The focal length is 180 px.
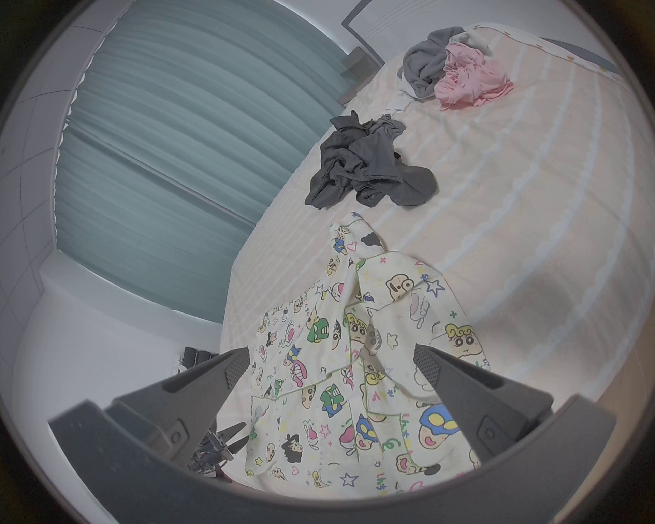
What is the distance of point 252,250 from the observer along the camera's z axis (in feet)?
3.426

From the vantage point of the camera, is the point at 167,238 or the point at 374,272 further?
the point at 167,238

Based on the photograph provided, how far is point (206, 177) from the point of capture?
1.186m

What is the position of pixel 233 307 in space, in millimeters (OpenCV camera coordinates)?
(-515, 252, 890)

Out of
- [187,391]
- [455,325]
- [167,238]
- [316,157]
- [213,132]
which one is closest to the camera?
[187,391]

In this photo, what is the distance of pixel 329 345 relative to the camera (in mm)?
295

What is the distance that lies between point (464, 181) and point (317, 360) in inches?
15.37

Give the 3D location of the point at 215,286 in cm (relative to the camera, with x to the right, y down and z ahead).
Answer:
(-131.9, 29.2, 186.3)

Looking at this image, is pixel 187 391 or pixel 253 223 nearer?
pixel 187 391

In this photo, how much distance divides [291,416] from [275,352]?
0.166m

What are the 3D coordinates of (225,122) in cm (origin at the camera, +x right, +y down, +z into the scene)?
(-76.3, -105.0, 99.2)

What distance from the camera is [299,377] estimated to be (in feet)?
0.961

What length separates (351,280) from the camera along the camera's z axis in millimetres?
280

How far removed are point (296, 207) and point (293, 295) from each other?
42.6cm

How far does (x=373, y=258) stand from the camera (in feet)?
0.752

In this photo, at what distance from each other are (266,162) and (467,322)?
1.558 meters

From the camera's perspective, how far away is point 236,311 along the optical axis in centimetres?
81.3

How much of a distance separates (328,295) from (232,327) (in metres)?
0.717

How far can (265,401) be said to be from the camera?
352 mm

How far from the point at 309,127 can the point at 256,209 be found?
0.830 metres

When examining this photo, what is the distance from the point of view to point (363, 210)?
0.384 meters

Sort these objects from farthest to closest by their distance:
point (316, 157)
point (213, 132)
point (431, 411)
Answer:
point (213, 132) → point (316, 157) → point (431, 411)

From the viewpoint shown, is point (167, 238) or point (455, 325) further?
point (167, 238)
